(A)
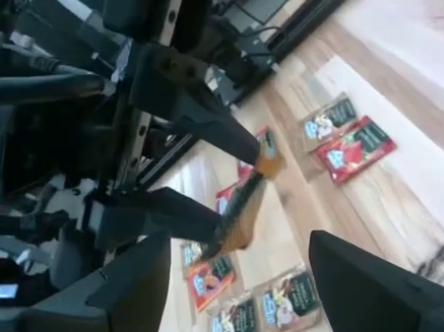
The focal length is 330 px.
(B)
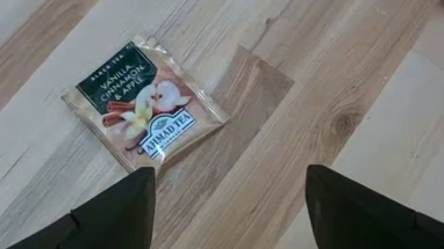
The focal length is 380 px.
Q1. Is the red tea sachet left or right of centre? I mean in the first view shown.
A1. Right

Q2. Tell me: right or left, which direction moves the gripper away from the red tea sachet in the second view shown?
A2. Right

